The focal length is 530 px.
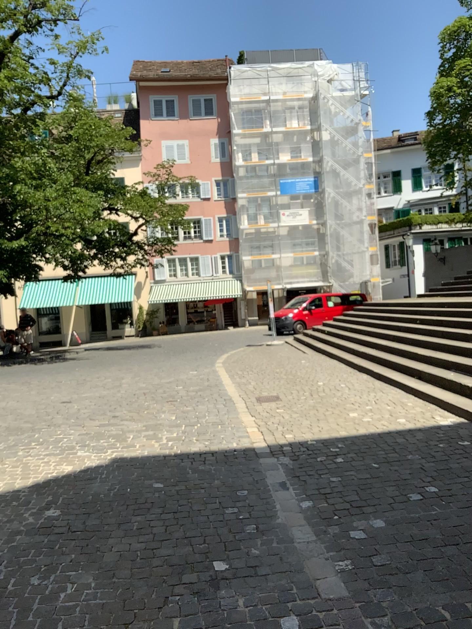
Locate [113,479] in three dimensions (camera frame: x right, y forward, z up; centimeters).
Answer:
(-104, 445, -140)

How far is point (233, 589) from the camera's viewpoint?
2.70 metres

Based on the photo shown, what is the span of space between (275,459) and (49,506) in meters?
1.93

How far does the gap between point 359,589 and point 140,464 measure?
2.65 metres

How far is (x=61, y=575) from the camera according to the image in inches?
116

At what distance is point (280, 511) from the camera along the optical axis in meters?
3.64

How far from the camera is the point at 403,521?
333cm

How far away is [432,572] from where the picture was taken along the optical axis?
271cm

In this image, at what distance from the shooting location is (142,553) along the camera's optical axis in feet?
10.4

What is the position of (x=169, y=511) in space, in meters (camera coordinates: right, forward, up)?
(-0.48, 3.75, -1.41)

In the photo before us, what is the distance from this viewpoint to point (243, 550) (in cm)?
312

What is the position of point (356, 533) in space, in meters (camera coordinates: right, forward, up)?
(0.73, 3.22, -1.34)

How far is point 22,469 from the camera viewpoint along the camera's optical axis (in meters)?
4.78

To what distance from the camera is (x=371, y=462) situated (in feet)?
14.7
